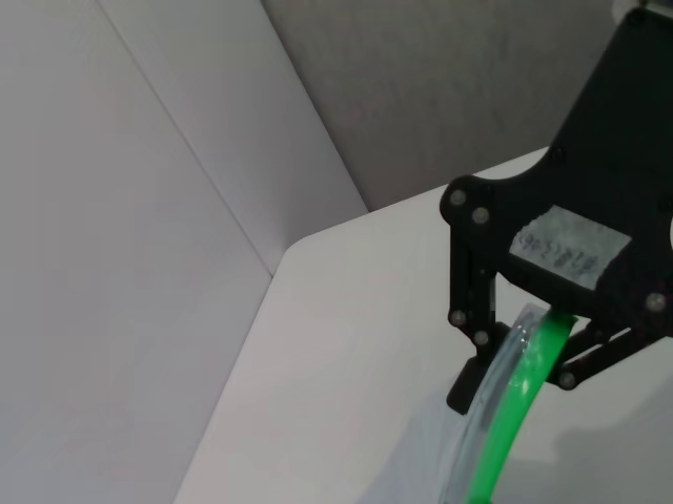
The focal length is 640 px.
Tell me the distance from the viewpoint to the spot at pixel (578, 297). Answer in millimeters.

211 millimeters

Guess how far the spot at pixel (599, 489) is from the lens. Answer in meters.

0.344 meters

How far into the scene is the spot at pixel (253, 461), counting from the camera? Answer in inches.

19.4 inches

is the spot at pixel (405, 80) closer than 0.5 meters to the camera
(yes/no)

no

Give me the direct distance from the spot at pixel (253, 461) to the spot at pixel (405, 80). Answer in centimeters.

65.6 centimeters

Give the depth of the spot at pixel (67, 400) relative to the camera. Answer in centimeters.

44.4 centimeters

